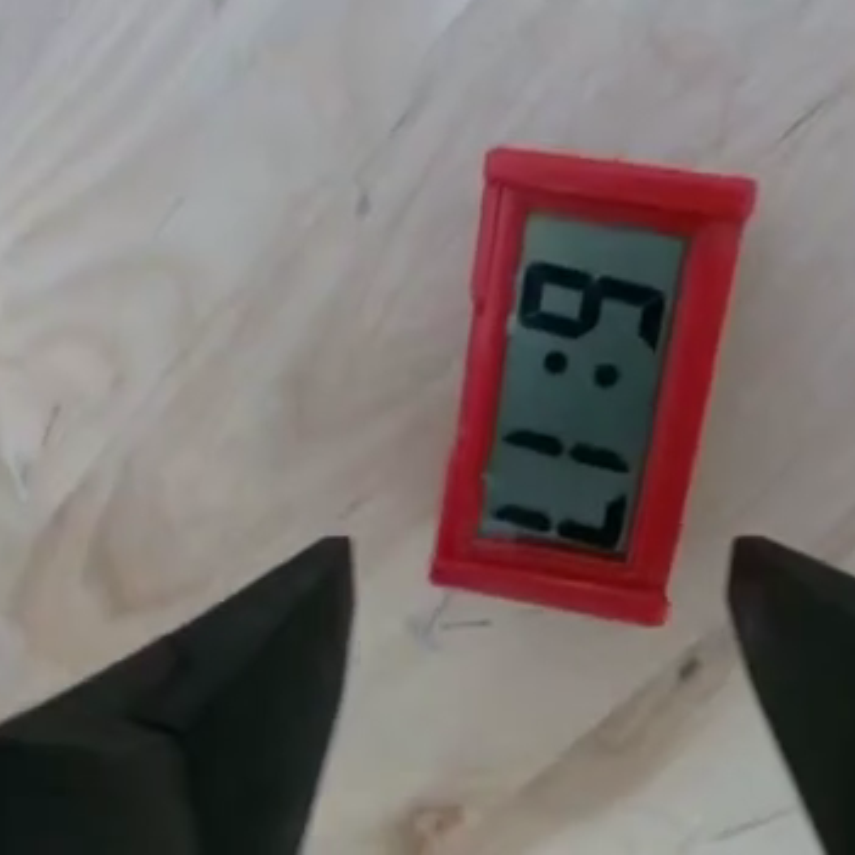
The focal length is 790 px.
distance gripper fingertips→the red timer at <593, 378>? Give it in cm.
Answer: 2.7 centimetres
